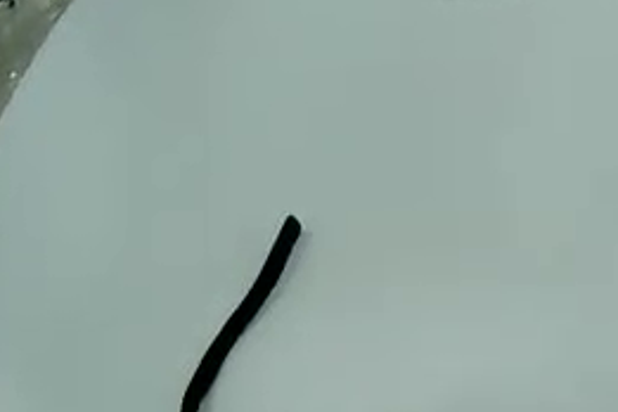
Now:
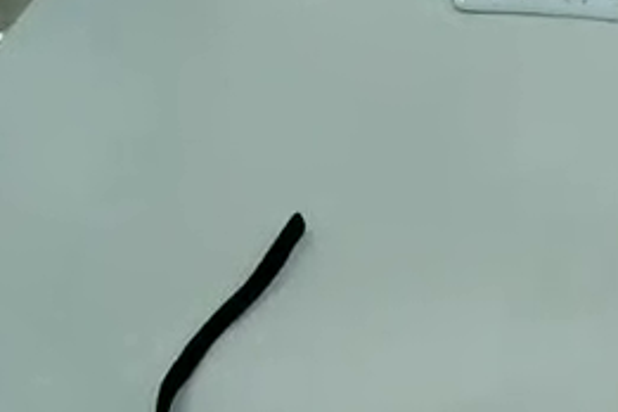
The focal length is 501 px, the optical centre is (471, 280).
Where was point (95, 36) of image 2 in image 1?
[103, 69]
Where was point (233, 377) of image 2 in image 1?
[249, 384]
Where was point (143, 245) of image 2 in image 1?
[160, 266]
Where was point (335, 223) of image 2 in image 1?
[334, 220]
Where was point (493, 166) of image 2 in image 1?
[493, 142]
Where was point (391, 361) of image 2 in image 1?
[398, 354]
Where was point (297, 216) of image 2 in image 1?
[291, 219]
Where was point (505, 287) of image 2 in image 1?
[510, 267]
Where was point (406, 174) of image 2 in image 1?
[404, 162]
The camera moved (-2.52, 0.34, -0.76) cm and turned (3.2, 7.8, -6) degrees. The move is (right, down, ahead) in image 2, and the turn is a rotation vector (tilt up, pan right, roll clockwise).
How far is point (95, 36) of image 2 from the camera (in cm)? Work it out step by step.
Match in image 1: (103, 69)
Lens distortion: too large to triangulate
Estimated depth ≈ 28.6 cm
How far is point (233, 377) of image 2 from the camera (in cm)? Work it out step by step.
Match in image 1: (249, 384)
Lens distortion: too large to triangulate
Estimated depth ≈ 17.5 cm
